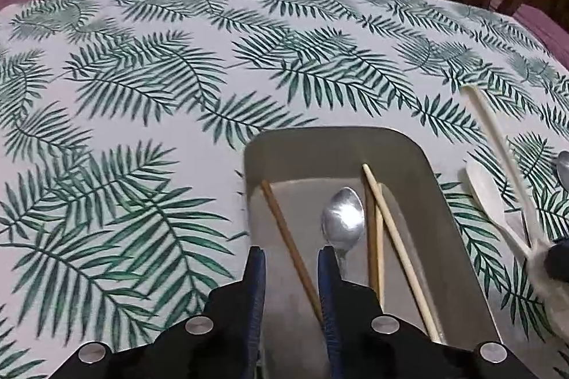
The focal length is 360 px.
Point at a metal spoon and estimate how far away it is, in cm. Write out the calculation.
Position in the image: (343, 215)
Endpoints: (321, 220), (359, 238)
Span in the image = √((359 - 321)² + (238 - 220)²) = 42 px
Physical span ≈ 2.9 cm
Depth = focal length × physical span / span in the image = 360 × 2.9 / 42 = 24.9 cm
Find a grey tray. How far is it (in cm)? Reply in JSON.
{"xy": [304, 163], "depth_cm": 25.9}
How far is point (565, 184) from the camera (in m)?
0.305
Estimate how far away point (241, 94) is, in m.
0.339
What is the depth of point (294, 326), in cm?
19.8
